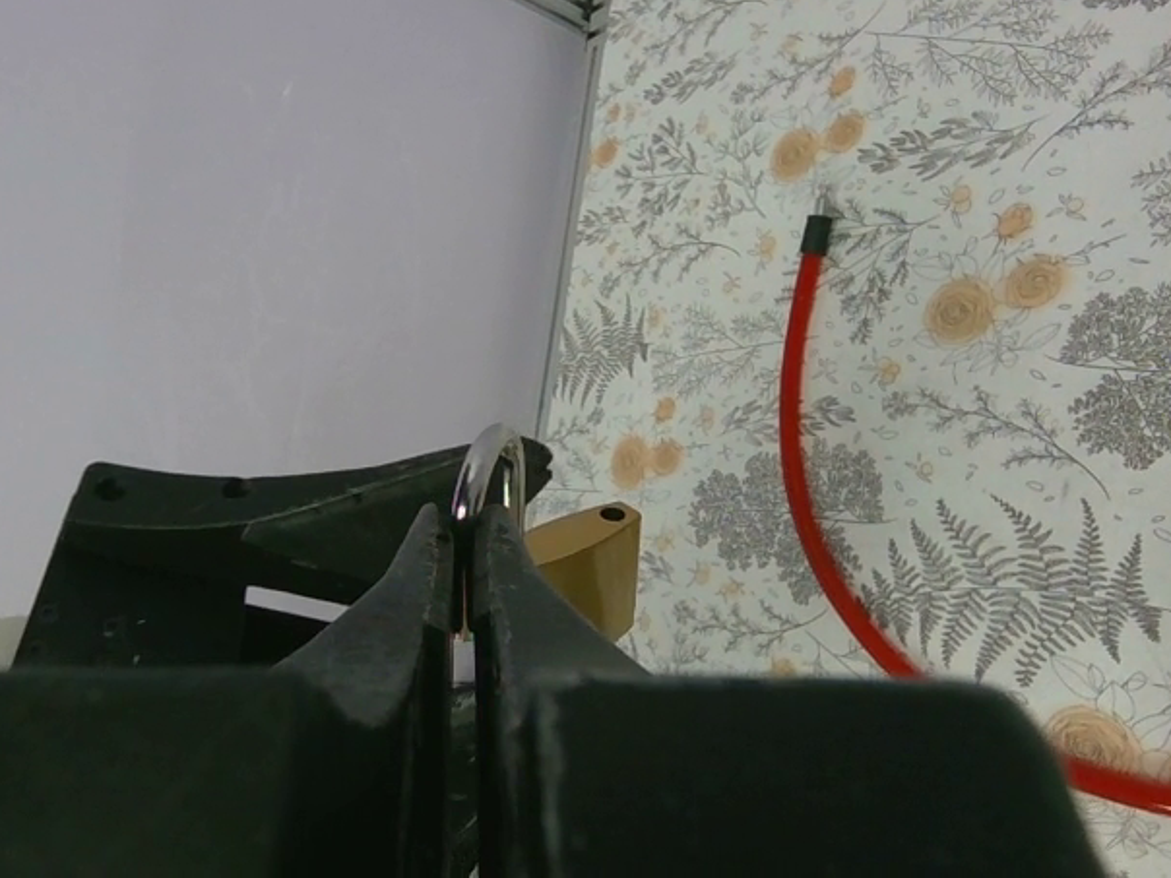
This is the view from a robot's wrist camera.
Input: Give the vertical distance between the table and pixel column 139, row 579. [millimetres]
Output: 433
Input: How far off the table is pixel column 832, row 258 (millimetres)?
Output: 0
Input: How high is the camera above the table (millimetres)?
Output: 479
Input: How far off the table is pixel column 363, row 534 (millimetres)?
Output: 390
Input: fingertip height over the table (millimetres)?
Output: 399
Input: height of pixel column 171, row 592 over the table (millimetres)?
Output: 425
